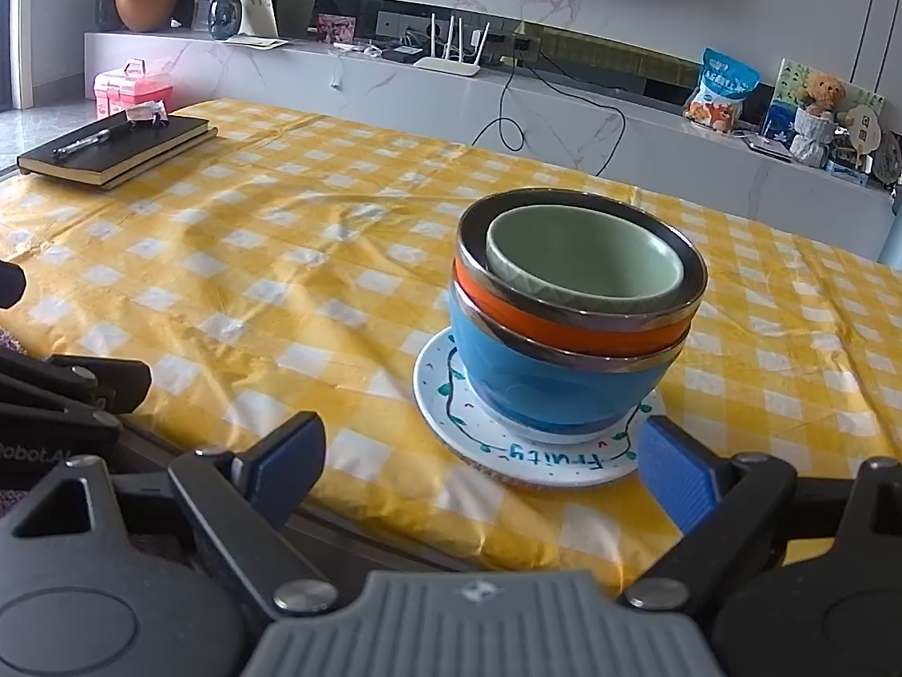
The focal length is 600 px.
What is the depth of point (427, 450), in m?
0.32
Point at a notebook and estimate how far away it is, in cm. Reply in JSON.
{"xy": [104, 161], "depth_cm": 53.2}
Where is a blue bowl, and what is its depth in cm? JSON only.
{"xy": [534, 392], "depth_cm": 28.5}
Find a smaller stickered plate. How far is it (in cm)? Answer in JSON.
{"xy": [499, 447], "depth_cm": 31.3}
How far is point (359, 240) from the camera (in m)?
0.52
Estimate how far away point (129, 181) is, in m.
0.55
